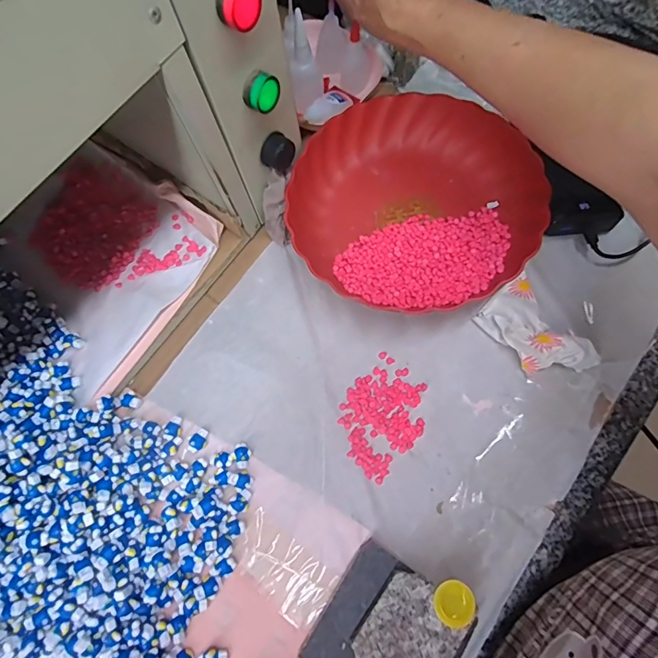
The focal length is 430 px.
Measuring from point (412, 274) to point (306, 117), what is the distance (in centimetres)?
22.1

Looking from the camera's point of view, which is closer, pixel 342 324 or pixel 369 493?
pixel 369 493

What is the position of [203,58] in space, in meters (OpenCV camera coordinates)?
(-0.083, -0.178, 0.280)

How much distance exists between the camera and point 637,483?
1.693 ft

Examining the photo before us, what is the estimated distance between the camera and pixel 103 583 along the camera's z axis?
33.5 cm

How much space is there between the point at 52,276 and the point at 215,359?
0.655ft

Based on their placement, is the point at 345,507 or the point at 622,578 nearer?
the point at 622,578

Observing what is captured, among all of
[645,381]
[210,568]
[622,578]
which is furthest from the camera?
[645,381]

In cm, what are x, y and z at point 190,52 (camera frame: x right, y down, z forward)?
(-8.8, -17.6, 27.1)

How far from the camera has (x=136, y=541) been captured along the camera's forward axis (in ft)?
1.179

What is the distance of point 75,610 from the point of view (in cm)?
33.1

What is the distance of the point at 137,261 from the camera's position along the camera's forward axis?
445 millimetres

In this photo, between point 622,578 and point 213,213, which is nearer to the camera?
point 622,578

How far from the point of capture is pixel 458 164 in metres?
0.466

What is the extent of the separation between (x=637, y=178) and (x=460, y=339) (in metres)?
0.184

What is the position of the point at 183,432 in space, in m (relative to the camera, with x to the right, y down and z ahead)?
(-0.135, 0.096, 0.395)

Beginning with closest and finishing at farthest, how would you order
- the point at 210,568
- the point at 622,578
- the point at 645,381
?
1. the point at 622,578
2. the point at 210,568
3. the point at 645,381

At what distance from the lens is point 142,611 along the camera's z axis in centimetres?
33.9

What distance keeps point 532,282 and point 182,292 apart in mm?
343

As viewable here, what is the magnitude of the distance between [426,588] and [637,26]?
697 mm

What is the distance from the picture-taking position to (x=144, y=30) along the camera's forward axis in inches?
9.42

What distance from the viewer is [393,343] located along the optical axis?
0.412 metres

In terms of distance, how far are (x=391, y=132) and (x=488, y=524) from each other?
0.410 metres
